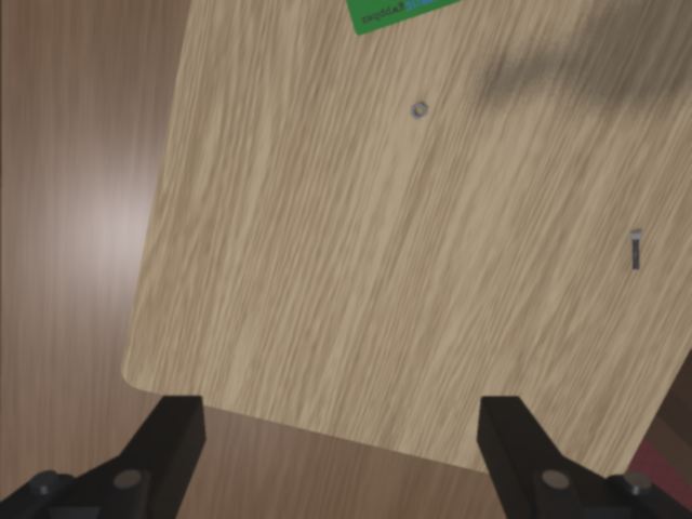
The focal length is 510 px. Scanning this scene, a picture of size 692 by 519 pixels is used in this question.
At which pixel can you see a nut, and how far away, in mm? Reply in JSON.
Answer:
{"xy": [423, 109], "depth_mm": 360}

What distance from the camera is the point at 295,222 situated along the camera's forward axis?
1.268 ft

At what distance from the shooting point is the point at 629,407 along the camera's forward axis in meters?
0.44

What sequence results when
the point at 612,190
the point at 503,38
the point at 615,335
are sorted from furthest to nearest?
the point at 615,335 > the point at 612,190 > the point at 503,38

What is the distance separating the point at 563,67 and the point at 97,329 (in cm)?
40.1

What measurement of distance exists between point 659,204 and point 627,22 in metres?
0.13

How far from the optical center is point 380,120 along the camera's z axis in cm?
36.7

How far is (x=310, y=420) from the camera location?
0.44 meters

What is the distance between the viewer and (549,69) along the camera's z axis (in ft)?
1.18

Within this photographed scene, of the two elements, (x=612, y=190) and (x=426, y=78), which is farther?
(x=612, y=190)

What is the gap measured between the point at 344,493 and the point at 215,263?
23.8cm

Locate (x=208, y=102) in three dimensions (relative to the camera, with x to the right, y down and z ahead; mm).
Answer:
(-97, -110, 360)

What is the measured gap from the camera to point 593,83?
363mm

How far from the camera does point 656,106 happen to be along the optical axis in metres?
0.37

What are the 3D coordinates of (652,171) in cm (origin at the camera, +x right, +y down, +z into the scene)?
(22.8, -6.5, 38.1)

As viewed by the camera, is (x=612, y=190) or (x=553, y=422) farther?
(x=553, y=422)

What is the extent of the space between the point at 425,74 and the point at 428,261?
5.38 inches

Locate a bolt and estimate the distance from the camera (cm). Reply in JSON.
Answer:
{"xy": [635, 248], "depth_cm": 39.3}

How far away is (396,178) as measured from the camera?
1.243 ft
